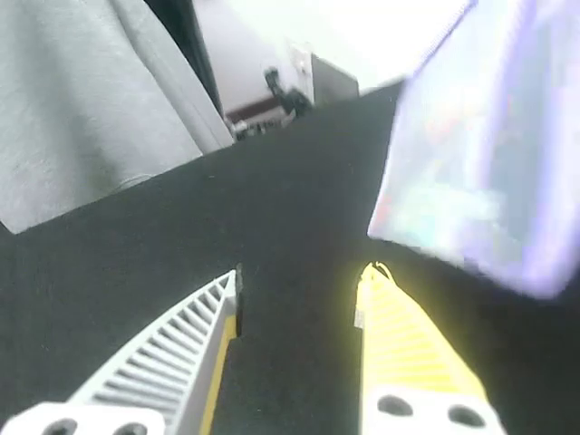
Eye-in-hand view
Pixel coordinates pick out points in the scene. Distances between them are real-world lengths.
distance from the spot at pixel 104,307 to the spot at pixel 154,66 is roughly 0.41 m
In camera coordinates, the spot at pixel 328,422 has a depth of 0.25 m.
The straight-line distance between the spot at pixel 95,240 and the spot at pixel 33,330 is 0.10 m.
